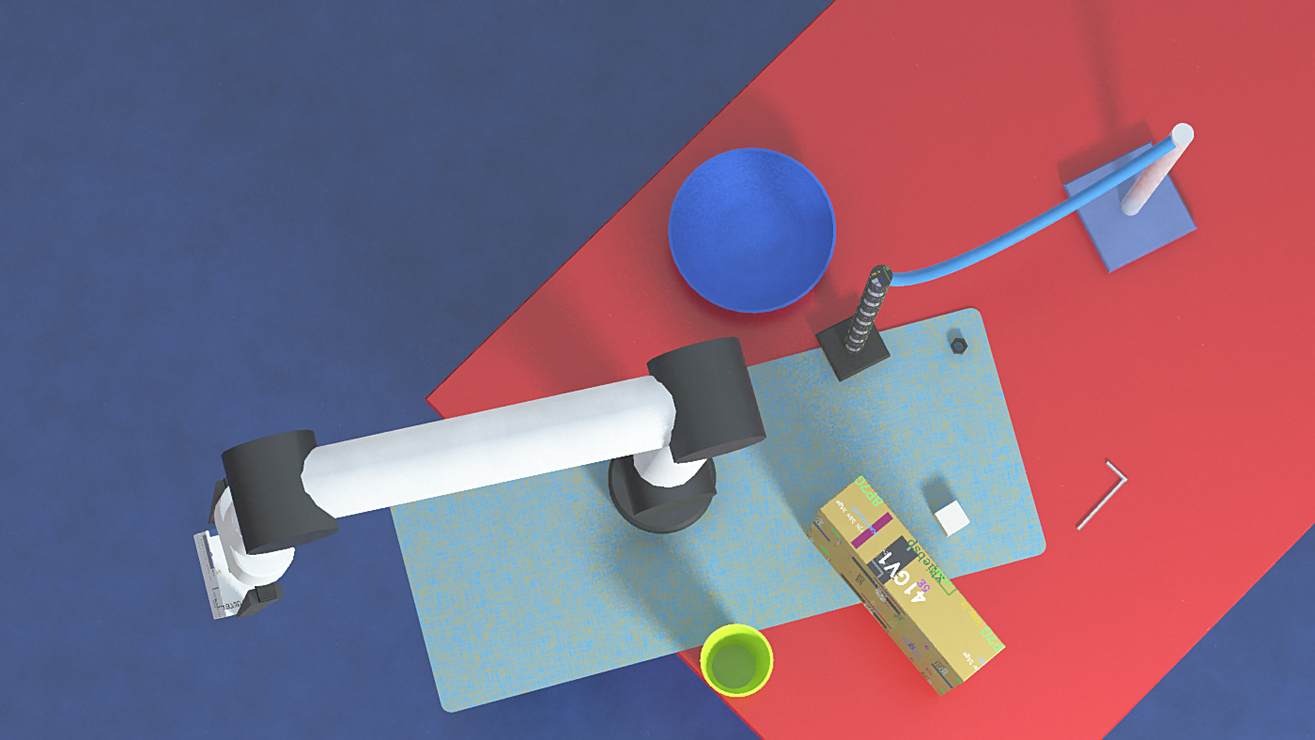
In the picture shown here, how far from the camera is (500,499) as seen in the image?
3.81 metres

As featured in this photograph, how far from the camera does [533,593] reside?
149.37 inches

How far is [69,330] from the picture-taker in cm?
465.4

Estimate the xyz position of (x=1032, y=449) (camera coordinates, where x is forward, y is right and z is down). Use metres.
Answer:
(3.822, 0.398, 0.084)

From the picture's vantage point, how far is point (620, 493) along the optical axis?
3.77 m

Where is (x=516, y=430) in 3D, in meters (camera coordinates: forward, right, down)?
(3.236, -0.127, 0.054)

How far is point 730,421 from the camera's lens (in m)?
3.21

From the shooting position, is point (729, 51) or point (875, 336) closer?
point (875, 336)

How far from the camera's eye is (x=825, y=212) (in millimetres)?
3820

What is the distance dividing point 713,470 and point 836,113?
0.41 m

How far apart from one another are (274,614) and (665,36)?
90.9 centimetres

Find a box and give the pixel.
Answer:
[903, 587]

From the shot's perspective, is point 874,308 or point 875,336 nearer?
point 874,308

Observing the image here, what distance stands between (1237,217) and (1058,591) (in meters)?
0.45

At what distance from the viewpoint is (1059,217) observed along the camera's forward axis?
3584mm

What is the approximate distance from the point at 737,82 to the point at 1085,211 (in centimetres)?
95.7

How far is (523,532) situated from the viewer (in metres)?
3.80

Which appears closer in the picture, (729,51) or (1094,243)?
(1094,243)

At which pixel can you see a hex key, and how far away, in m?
[1106, 497], 3.811 m
